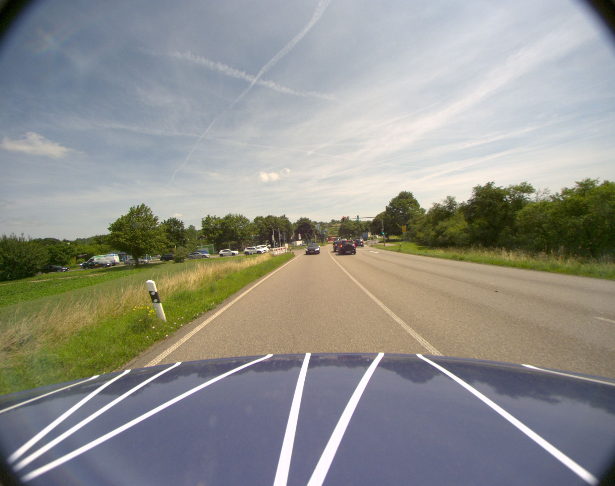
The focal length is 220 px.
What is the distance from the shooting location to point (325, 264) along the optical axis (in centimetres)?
1580

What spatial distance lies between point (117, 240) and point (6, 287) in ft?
39.2

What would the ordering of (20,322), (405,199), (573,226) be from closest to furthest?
1. (20,322)
2. (573,226)
3. (405,199)

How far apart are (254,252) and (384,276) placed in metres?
35.5

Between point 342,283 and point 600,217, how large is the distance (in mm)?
17495

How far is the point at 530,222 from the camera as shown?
64.0 feet

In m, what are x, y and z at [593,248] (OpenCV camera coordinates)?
(18.31, 0.21, 13.91)

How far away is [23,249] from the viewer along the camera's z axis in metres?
32.2

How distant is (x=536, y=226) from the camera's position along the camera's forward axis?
17.1 meters

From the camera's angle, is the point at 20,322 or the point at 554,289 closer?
the point at 554,289

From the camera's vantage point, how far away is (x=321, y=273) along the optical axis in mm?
11597

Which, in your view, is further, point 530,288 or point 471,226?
point 471,226

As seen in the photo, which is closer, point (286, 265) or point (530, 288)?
point (530, 288)

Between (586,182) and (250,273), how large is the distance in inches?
887

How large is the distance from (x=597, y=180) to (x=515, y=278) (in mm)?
13797

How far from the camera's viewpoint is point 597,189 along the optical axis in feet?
42.6

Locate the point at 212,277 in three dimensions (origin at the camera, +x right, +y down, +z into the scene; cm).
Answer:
(-437, 145, 979)

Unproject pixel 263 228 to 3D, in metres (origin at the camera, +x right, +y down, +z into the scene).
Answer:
(-15.22, -5.58, 71.82)

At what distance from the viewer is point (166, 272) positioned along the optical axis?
80.4 feet

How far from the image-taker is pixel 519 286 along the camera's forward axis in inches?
272

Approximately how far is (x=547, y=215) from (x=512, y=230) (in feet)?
19.7

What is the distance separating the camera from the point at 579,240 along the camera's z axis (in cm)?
1400

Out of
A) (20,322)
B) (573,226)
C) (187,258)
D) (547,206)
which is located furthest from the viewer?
(187,258)
